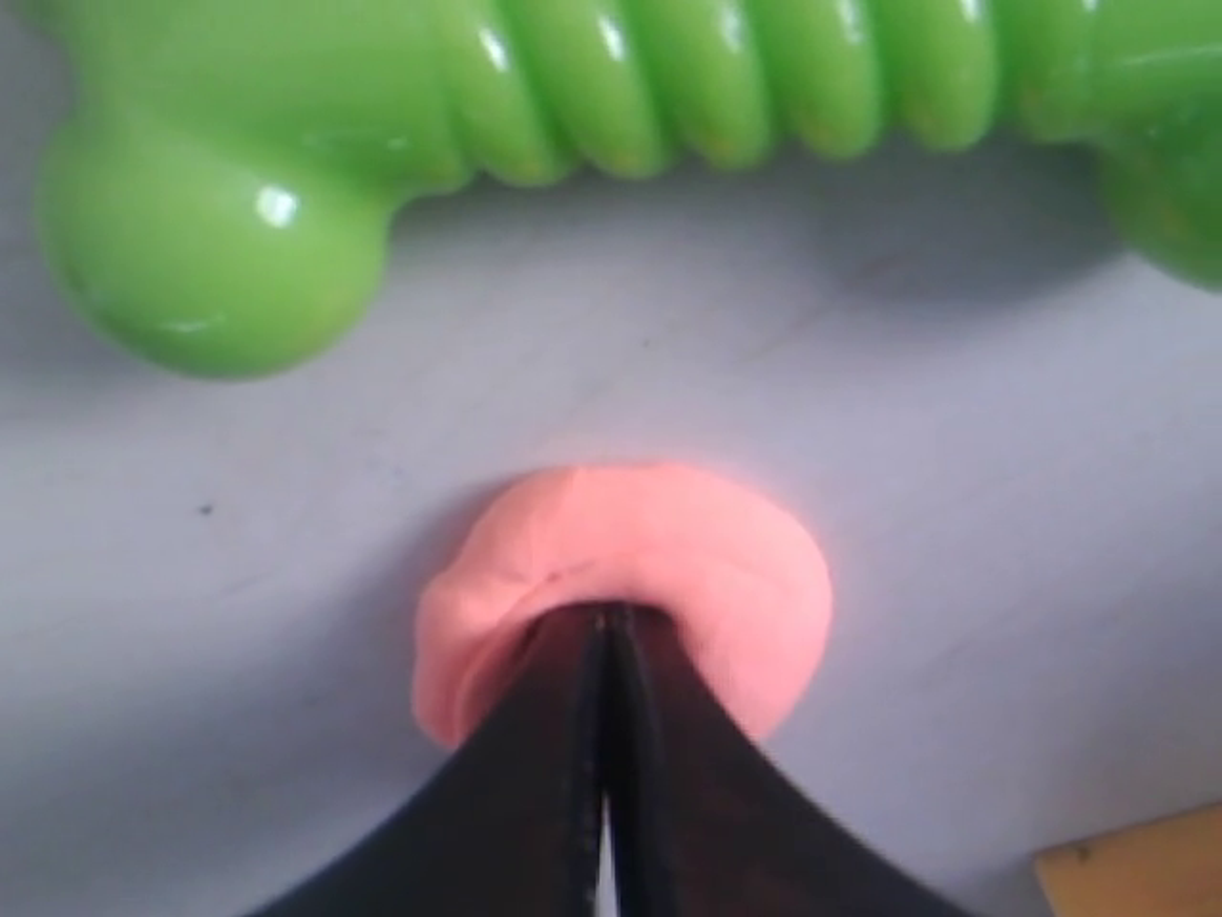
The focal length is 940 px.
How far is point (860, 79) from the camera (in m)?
0.068
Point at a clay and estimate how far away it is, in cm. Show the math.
Position in the image: (736, 575)
Edge pixels: (416, 608), (832, 598)
Span in pixels = √((832 − 416)² + (608 − 598)²) = 416 px
Physical span ≈ 4.7 cm
Distance = focal length × physical span ÷ span in pixels = 940 × 4.7 ÷ 416 = 10.6 cm
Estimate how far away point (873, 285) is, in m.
0.095
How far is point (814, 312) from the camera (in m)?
0.096
